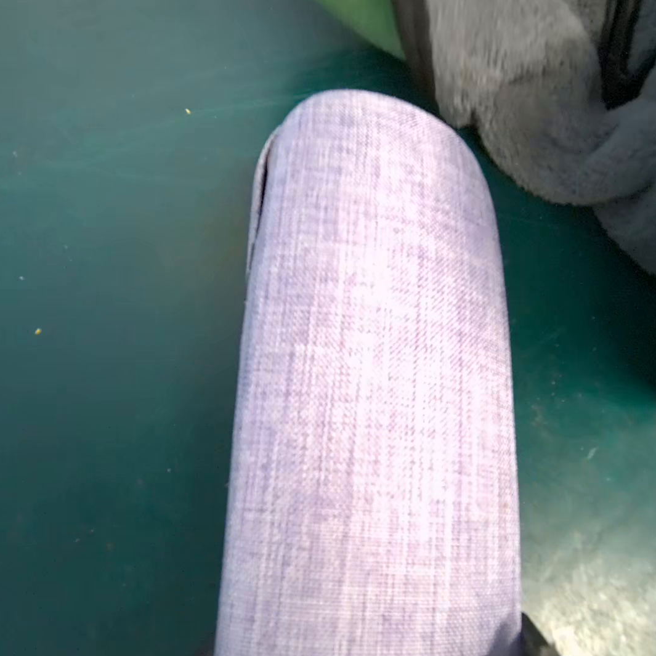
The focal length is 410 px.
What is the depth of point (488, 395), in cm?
9.4
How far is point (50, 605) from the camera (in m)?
0.10
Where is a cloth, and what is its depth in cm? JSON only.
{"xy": [369, 623], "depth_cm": 7.0}
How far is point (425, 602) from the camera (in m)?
0.07
